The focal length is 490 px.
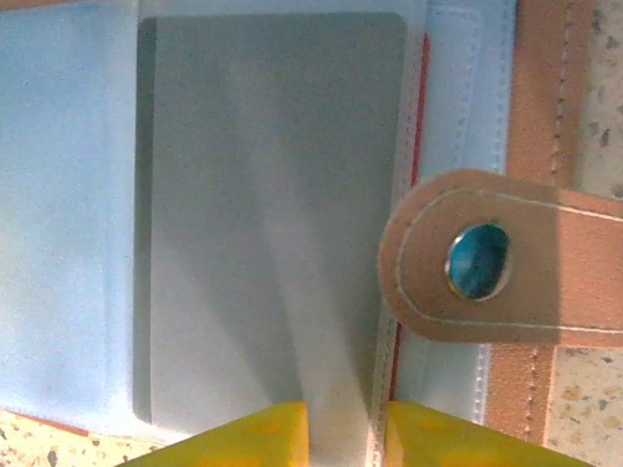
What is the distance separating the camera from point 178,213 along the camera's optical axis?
103 mm

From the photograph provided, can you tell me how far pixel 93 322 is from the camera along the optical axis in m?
0.113

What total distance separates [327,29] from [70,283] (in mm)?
81

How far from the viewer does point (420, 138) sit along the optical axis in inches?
3.37

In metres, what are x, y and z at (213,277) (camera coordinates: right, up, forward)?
(-0.020, -0.009, 0.101)

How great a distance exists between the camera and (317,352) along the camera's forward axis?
0.094 m

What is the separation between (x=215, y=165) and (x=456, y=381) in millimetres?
62

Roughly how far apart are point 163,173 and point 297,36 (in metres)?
0.039

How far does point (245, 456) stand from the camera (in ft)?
0.230

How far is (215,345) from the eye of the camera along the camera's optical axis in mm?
102

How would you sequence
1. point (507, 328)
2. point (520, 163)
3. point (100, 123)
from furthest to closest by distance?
point (100, 123) → point (520, 163) → point (507, 328)

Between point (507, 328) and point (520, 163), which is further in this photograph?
point (520, 163)

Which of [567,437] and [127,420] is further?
[127,420]

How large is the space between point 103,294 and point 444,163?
0.080 metres

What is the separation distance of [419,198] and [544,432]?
0.193ft

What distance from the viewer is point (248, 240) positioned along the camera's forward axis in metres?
0.097

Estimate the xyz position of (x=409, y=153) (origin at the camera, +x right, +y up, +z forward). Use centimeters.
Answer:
(1.7, 1.4, 8.6)

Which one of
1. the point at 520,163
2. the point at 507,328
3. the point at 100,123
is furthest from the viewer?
the point at 100,123

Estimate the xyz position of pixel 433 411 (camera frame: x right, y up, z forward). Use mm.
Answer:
(21, -31, 81)

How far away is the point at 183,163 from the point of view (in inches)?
4.00

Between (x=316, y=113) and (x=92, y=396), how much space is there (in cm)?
8.4

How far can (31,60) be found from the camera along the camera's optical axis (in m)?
0.115

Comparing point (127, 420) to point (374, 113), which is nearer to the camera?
point (374, 113)
